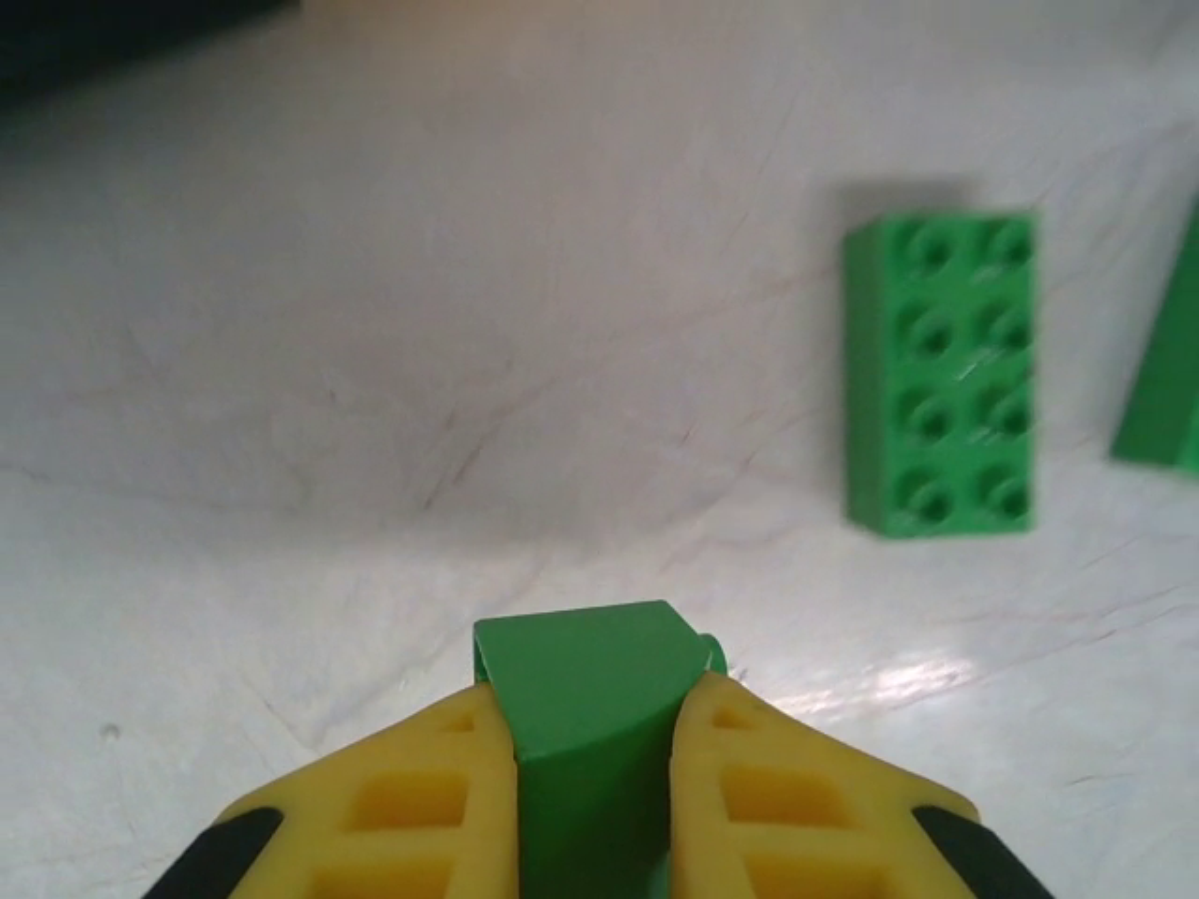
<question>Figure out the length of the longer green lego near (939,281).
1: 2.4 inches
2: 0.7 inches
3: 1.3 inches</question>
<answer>1</answer>
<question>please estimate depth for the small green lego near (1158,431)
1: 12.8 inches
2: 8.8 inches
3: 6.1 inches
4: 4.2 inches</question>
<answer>3</answer>
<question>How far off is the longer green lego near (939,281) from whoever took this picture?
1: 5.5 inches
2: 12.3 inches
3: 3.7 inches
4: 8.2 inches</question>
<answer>1</answer>
